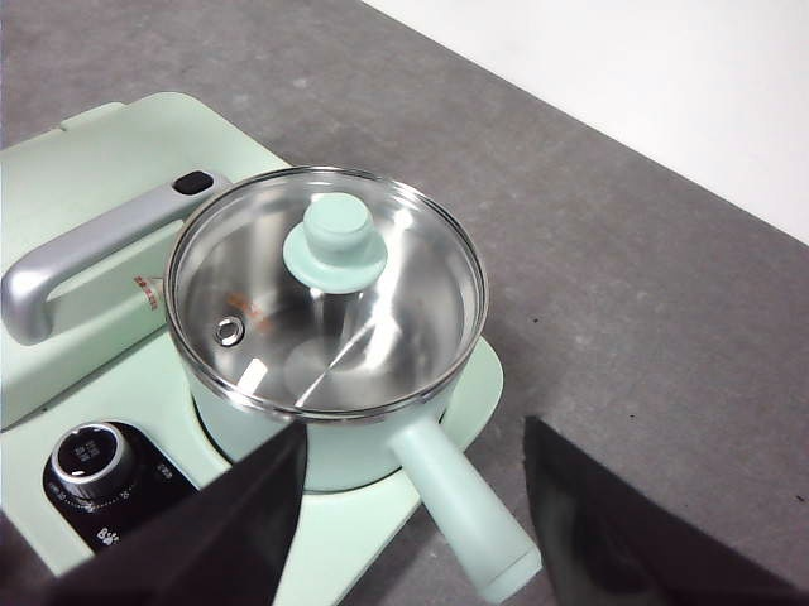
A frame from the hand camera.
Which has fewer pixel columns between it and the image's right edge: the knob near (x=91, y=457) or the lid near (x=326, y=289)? The lid.
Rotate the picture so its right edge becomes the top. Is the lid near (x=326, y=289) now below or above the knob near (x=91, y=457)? Above.
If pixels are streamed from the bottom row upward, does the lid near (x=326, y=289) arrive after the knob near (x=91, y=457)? Yes.
